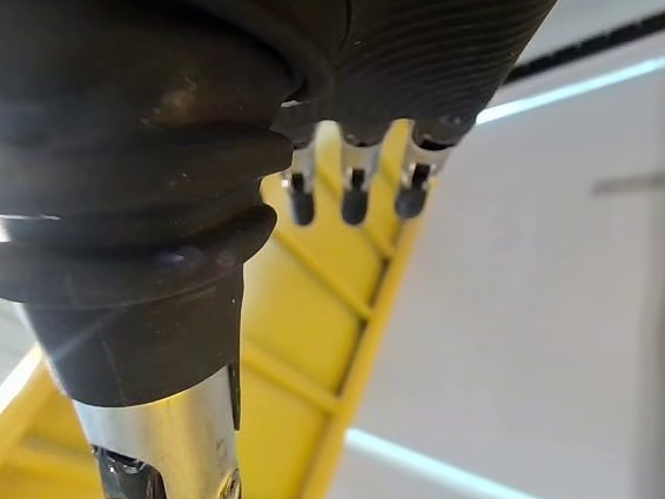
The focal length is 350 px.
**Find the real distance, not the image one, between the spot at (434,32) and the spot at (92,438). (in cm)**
About 11.4 cm.

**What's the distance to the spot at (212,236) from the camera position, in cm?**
About 6.2 cm.

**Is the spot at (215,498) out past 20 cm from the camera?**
No.

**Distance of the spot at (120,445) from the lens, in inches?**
About 3.0 in.

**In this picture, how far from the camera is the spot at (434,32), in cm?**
About 7.1 cm.

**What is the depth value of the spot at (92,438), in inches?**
About 3.0 in.

